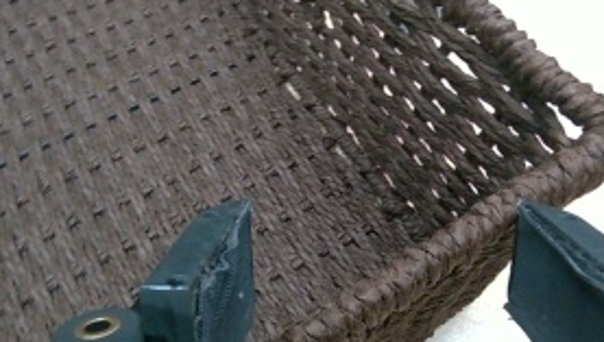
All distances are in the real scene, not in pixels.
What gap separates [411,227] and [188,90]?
0.467 ft

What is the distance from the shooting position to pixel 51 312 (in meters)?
0.204

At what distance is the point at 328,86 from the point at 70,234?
0.143 meters

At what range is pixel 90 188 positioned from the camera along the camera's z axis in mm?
237

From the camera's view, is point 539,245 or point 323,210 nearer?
point 539,245

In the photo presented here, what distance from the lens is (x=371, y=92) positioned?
22.1cm

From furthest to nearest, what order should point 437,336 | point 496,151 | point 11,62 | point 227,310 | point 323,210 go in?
point 11,62 > point 323,210 > point 437,336 > point 496,151 > point 227,310

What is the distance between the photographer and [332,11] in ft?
0.766

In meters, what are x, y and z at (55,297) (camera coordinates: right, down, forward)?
(-0.105, 0.054, 0.207)

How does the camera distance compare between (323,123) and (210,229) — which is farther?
(323,123)

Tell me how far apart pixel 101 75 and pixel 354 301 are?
234 mm

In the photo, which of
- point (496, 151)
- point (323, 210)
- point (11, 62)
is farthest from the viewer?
point (11, 62)

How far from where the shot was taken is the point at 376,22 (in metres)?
0.209

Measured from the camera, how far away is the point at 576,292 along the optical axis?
0.245 feet

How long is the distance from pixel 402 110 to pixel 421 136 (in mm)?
15

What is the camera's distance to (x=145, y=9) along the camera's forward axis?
305mm

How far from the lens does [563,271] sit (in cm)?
7.8

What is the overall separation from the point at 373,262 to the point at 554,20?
8.51 inches

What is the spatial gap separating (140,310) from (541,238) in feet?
0.234

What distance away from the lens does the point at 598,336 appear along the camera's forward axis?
6.9cm

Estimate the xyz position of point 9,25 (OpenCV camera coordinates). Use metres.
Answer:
(-0.172, -0.086, 0.300)

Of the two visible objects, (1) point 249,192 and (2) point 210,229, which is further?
(1) point 249,192

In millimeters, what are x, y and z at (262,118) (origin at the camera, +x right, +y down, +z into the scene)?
(-20, -27, 256)
